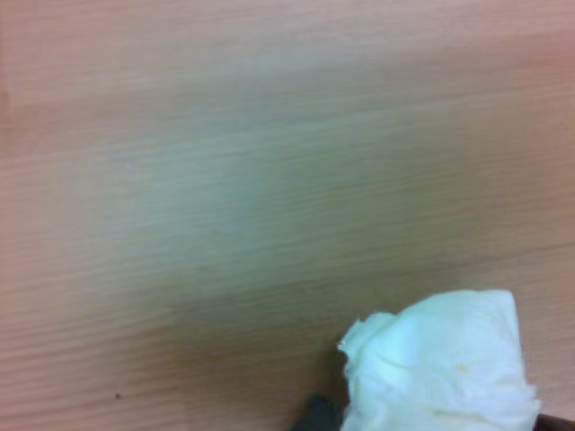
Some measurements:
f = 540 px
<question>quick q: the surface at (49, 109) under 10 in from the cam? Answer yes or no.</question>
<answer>Yes</answer>
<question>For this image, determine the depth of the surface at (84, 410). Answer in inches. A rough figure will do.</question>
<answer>About 5 in</answer>
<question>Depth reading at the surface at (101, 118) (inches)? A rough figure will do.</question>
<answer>About 5 in</answer>
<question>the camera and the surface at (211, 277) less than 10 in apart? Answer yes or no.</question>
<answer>Yes</answer>
